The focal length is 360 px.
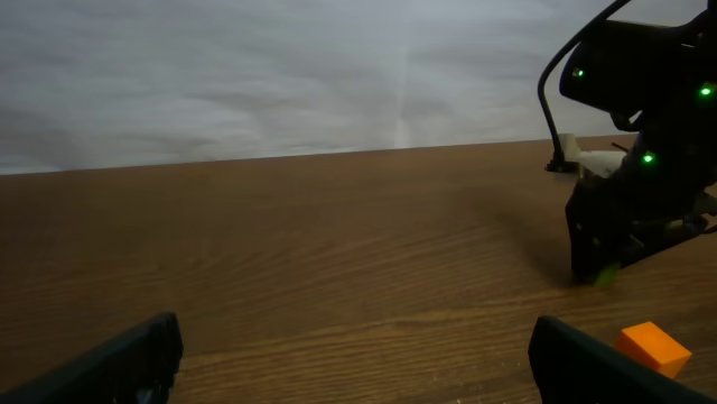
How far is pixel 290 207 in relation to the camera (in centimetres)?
49.2

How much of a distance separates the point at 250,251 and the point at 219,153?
27.2cm

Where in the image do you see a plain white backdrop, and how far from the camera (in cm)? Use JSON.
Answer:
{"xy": [280, 67], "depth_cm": 56.6}

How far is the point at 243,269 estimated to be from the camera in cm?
38.1

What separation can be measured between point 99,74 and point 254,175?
0.252 meters

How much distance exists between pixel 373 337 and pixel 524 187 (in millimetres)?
384

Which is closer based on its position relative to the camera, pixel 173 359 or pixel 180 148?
pixel 173 359

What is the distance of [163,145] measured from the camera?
578mm

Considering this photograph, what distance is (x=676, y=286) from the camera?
1.235ft

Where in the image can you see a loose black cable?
(545, 101)

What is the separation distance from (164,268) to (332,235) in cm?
18.6

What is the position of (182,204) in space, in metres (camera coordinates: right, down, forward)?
(-0.227, 0.002, 0.488)

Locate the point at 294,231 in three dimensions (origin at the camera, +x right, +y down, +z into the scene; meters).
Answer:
(-0.069, 0.035, 0.444)

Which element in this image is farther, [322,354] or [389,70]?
[389,70]

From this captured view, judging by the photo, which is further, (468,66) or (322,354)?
(468,66)

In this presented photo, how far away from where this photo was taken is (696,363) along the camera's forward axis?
29.6 centimetres

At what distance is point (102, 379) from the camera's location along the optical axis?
0.072 m

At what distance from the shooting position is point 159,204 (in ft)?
1.595

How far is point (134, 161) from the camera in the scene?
579 mm
